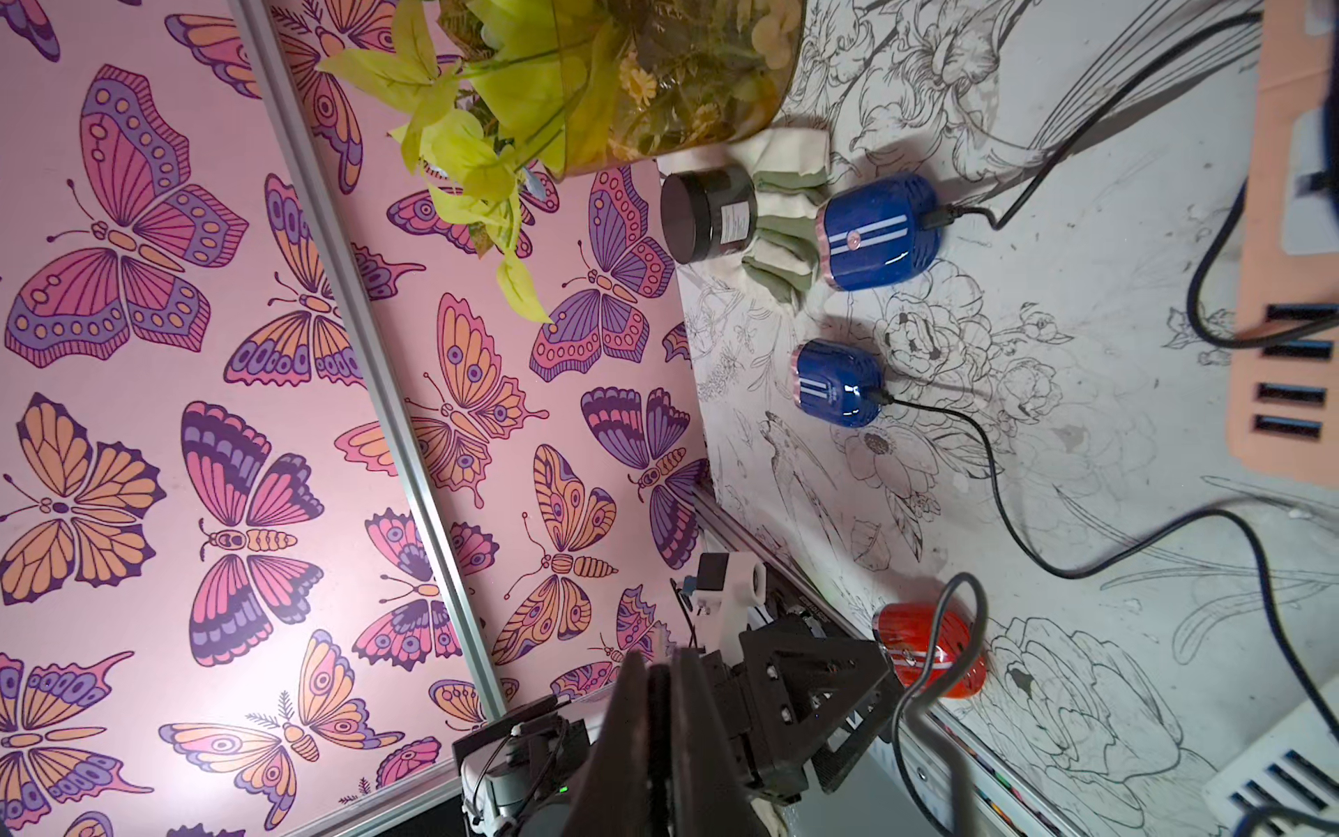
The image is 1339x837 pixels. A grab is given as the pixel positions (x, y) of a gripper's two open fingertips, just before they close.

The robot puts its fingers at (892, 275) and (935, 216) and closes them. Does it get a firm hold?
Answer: No

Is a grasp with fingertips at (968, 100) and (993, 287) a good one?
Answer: No

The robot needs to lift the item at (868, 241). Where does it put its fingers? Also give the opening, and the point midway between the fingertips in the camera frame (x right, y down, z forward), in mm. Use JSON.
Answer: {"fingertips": [[908, 146], [923, 299]], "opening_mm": 76, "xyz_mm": [142, -95, 259]}

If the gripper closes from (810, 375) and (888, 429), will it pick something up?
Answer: Yes

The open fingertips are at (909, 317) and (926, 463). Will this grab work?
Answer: No

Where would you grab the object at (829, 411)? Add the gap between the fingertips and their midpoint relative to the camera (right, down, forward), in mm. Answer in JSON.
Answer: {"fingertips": [[852, 326], [856, 430]], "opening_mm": 73, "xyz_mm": [141, -20, 337]}

